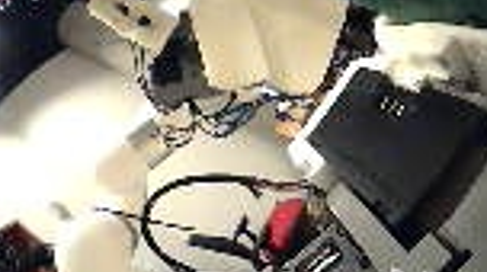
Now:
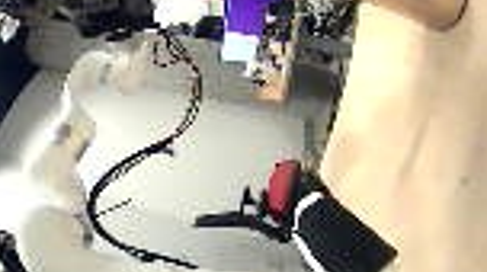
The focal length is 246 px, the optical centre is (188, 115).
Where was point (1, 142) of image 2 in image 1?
[11, 108]
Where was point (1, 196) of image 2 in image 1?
out of view
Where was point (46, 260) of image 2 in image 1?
[107, 259]
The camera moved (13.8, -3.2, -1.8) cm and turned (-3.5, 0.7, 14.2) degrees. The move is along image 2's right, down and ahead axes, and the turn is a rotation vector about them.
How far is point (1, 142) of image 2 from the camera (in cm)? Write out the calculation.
In image 1: (11, 108)
Lens distortion: too large to triangulate
Depth ≈ 267.1 cm
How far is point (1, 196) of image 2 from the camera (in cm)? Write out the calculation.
In image 1: out of view, so can't triangulate
Depth ≈ 211.5 cm
